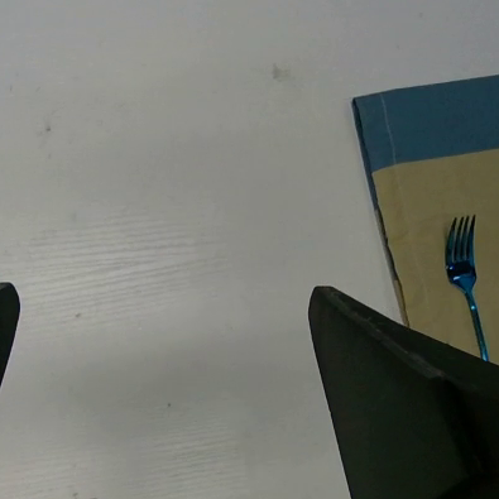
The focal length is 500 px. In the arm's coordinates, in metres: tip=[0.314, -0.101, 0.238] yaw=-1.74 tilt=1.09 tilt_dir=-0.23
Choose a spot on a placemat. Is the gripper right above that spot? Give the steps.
Placemat: pixel (492, 148)
Where the gripper would land: (141, 320)
Offset right in the picture ≈ 0.285 m
Offset up in the picture ≈ 0.140 m
Picture right, in the arm's axes = (cos(yaw), sin(yaw)) = (cos(-1.74), sin(-1.74)) = (-0.168, -0.986)
Picture up, in the arm's axes = (-sin(yaw), cos(yaw)) = (0.986, -0.168)
Move = offset right · picture right + offset up · picture up = 0.285 · (-0.168, -0.986) + 0.140 · (0.986, -0.168) = (0.090, -0.305) m
Goal = tip + move = (0.314, -0.101) + (0.090, -0.305) = (0.404, -0.406) m
Distance to move = √(0.090² + (-0.305)²) = 0.318 m
Lined up (within 0.02 m)? 0.318 ≥ 0.02, so no
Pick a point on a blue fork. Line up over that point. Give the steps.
Blue fork: pixel (460, 267)
Where the gripper would land: (141, 320)
Offset right in the picture ≈ 0.248 m
Offset up in the picture ≈ 0.041 m
Picture right, in the arm's axes = (cos(yaw), sin(yaw)) = (cos(-1.74), sin(-1.74)) = (-0.168, -0.986)
Picture up, in the arm's axes = (-sin(yaw), cos(yaw)) = (0.986, -0.168)
Move = offset right · picture right + offset up · picture up = 0.248 · (-0.168, -0.986) + 0.041 · (0.986, -0.168) = (-0.001, -0.251) m
Goal = tip + move = (0.314, -0.101) + (-0.001, -0.251) = (0.313, -0.352) m
Distance to move = √((-0.001)² + (-0.251)²) = 0.251 m
Already lined up (within 0.02 m)? 0.251 ≥ 0.02, so no
